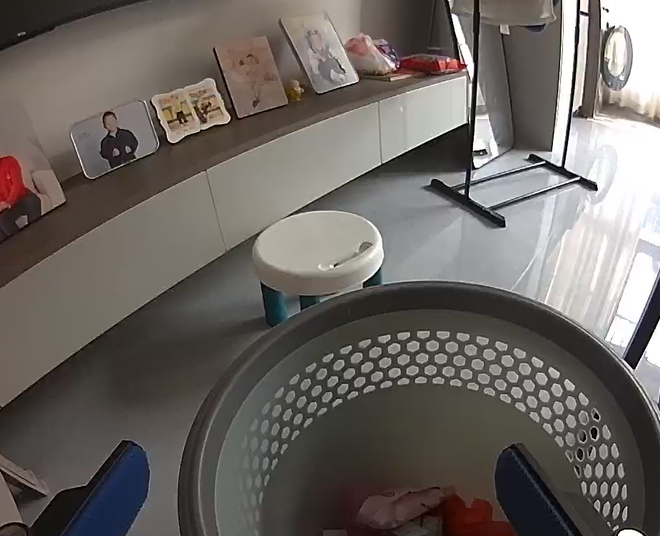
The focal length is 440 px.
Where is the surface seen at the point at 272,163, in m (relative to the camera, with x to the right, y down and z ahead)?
(-0.118, -0.219, 0.889)

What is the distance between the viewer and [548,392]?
0.27 m

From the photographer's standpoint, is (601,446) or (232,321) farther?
(232,321)

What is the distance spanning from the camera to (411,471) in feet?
1.16

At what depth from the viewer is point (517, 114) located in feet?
5.76

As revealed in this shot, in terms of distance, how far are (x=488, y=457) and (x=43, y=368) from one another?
68.9 centimetres

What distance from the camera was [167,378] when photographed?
0.85 metres

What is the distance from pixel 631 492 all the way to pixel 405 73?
4.384 ft

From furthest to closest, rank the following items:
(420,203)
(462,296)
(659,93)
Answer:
1. (659,93)
2. (420,203)
3. (462,296)

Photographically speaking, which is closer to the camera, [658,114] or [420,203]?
[420,203]

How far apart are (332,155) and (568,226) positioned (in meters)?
0.79

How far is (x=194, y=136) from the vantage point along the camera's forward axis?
35.83 inches

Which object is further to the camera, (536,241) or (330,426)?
(536,241)

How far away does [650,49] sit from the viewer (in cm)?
217.1

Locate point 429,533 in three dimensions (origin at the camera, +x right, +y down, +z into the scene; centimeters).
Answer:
(8.7, 22.4, 31.8)

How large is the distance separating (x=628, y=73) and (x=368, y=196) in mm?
2377

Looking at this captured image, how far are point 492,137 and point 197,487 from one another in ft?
5.98

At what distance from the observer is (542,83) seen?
1593 mm

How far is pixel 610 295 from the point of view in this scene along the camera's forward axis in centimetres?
97.2

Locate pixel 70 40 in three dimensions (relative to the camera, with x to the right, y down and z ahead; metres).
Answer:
(-0.532, -0.499, 0.714)

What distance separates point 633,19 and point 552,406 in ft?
10.69

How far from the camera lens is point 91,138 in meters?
0.76

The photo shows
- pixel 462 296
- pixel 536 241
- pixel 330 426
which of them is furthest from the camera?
pixel 536 241
